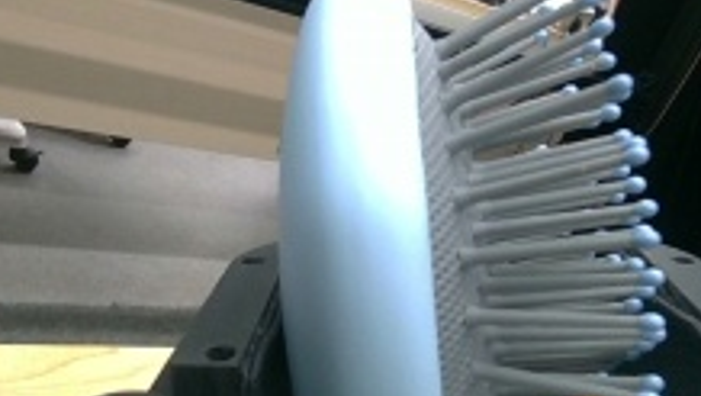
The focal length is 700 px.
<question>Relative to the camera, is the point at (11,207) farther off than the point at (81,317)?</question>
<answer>Yes</answer>
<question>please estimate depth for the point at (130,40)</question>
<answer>It's about 1.2 metres away.</answer>
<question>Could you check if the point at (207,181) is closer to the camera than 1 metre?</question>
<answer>No</answer>
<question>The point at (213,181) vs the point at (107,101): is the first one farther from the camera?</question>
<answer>Yes</answer>
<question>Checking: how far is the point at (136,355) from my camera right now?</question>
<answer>Estimated at 0.4 metres.</answer>
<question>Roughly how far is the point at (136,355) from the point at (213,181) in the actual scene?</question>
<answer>Around 1.7 metres.</answer>
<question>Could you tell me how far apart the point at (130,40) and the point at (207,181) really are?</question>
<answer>Best guess: 0.8 metres.</answer>
